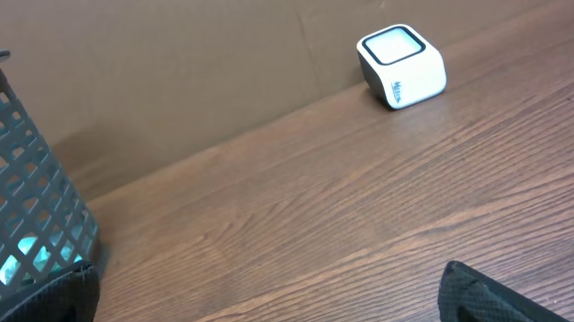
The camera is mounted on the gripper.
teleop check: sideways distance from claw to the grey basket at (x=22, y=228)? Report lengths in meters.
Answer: left by 0.218 m
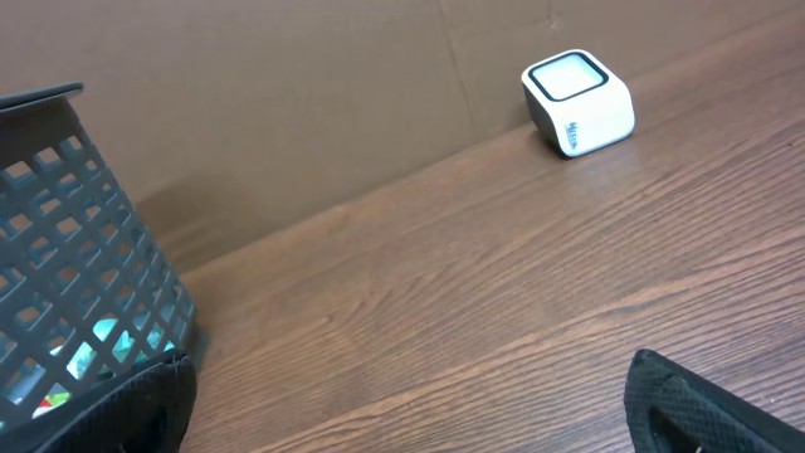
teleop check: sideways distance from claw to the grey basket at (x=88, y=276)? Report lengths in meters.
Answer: left by 0.227 m
